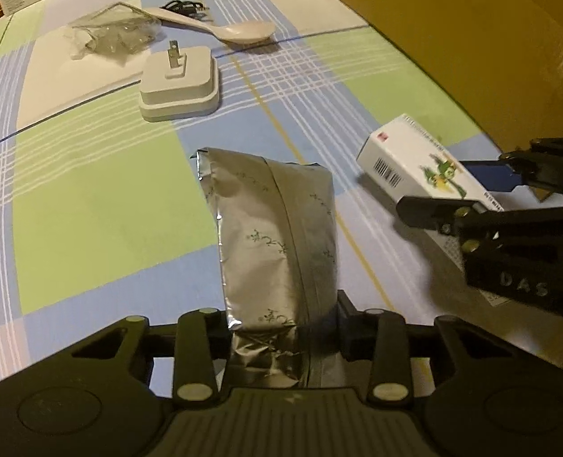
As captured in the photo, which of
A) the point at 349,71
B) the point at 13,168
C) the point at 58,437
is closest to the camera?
the point at 58,437

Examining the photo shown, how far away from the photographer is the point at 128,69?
260 mm

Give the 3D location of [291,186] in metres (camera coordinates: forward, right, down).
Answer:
(0.145, 0.004, -0.018)

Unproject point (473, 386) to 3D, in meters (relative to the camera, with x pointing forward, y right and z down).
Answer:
(0.056, 0.040, 0.034)

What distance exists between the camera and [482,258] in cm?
10.9

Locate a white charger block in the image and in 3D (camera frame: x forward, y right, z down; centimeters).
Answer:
(179, 86), at (21.9, -7.5, -10.2)

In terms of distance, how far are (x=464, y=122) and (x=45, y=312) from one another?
361mm

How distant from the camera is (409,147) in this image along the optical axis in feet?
0.588

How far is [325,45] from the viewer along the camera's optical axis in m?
0.291

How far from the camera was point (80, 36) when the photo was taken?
24.0 cm

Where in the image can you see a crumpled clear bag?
(114, 32)

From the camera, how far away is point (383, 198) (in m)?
0.219

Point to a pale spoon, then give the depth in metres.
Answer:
(228, 27), 0.271 metres

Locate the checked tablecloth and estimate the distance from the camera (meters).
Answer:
(89, 200), 0.204 meters

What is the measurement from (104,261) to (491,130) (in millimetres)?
321

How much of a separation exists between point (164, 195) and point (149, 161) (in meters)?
0.032

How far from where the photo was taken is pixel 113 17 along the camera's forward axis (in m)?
0.245

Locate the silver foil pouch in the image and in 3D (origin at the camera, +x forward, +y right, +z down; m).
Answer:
(273, 240), at (0.121, -0.003, 0.004)

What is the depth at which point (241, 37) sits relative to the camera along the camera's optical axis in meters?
0.264

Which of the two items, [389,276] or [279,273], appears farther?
[389,276]

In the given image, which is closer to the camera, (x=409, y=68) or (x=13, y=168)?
(x=13, y=168)

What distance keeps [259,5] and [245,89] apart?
14.7cm
